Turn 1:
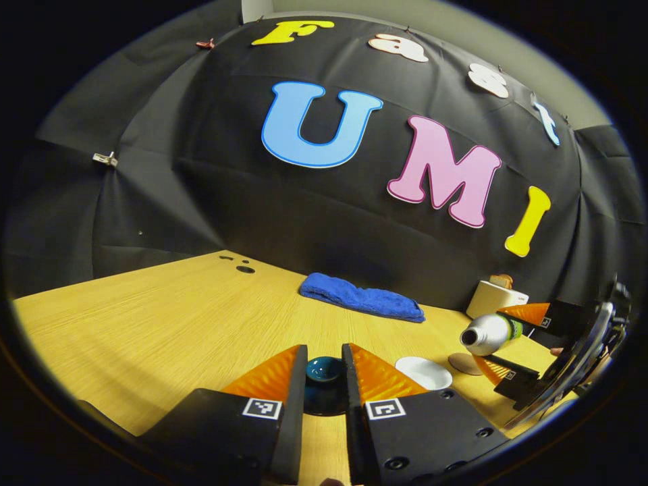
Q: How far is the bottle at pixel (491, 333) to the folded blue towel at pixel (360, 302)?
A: 15.0 in
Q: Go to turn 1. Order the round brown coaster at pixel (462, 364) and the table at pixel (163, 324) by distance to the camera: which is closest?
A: The table
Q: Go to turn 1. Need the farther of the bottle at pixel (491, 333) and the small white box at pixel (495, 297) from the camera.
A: The small white box
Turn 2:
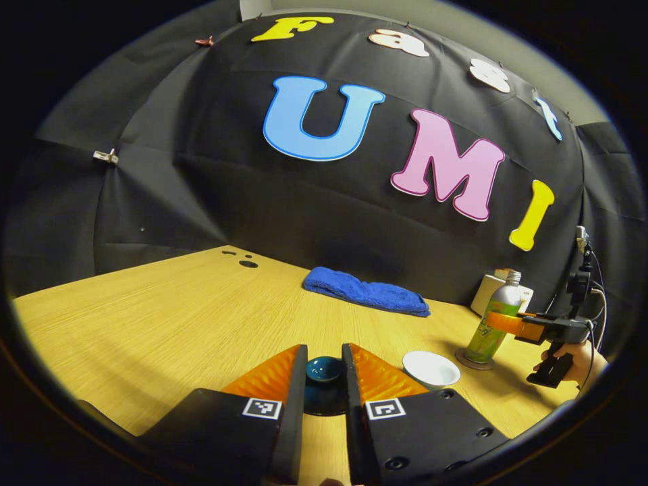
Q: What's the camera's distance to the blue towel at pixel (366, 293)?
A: 22.2 in
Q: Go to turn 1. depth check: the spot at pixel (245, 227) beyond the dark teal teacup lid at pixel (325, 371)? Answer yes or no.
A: Yes
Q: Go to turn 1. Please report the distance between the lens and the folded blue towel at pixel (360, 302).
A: 21.3 in
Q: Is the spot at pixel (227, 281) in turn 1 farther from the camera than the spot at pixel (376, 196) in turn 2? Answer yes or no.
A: No
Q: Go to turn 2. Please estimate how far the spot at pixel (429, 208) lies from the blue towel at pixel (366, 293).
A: 14.1 in
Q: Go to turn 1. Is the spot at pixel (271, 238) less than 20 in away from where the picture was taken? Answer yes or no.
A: No
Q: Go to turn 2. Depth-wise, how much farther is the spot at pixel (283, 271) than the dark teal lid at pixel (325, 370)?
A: 20.9 in
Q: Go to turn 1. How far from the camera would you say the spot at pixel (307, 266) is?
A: 28.7 in
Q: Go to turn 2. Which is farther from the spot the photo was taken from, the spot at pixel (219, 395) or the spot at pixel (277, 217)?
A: The spot at pixel (277, 217)
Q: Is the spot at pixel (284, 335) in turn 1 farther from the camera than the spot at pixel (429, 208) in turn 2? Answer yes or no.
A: No
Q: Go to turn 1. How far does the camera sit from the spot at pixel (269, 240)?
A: 28.0 in
